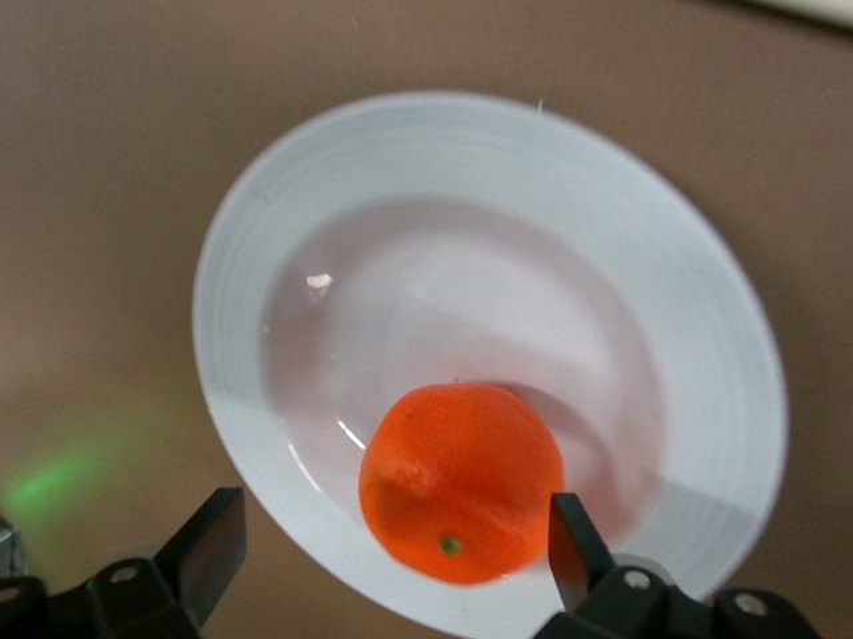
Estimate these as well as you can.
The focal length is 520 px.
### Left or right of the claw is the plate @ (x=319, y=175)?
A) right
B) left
B)

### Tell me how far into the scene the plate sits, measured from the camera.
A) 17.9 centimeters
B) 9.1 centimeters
A)

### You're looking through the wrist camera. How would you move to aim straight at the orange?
Right 1.9 centimeters, then up 1.6 centimeters

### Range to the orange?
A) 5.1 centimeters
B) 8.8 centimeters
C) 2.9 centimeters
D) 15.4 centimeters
D)

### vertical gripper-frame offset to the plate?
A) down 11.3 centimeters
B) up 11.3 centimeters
B)

